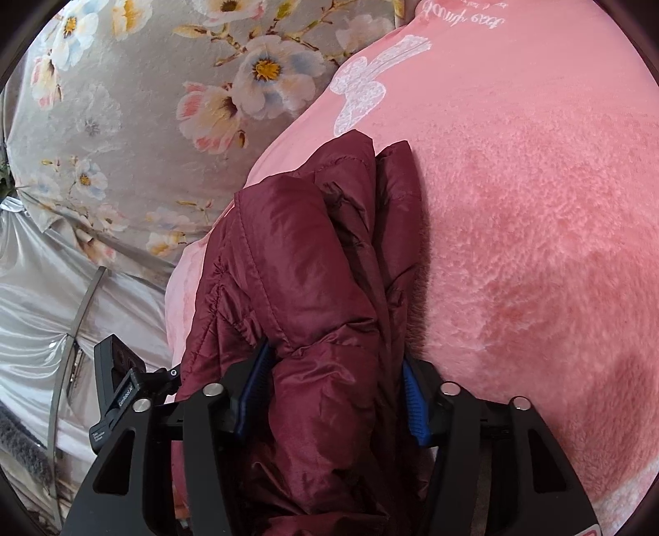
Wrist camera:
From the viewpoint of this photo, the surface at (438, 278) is 12.5 centimeters away.
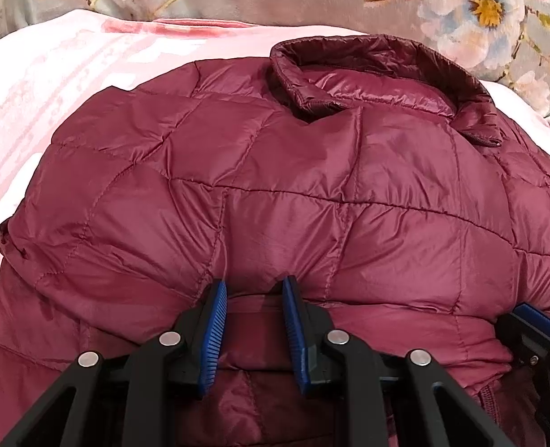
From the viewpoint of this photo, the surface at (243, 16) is 34.6 centimeters away.
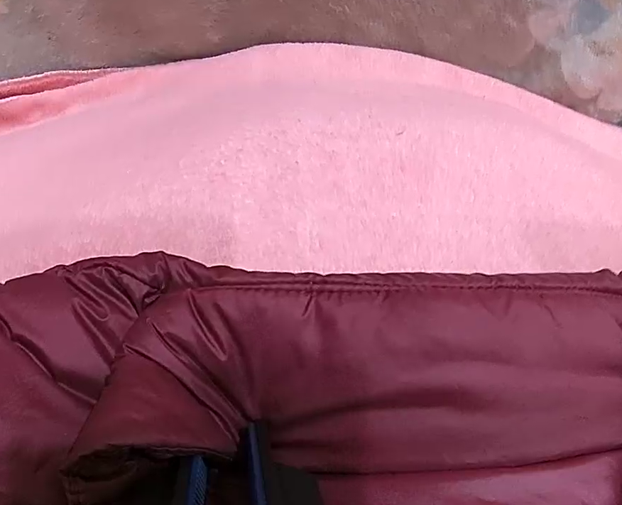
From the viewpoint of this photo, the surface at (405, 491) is 9.3 centimeters away.
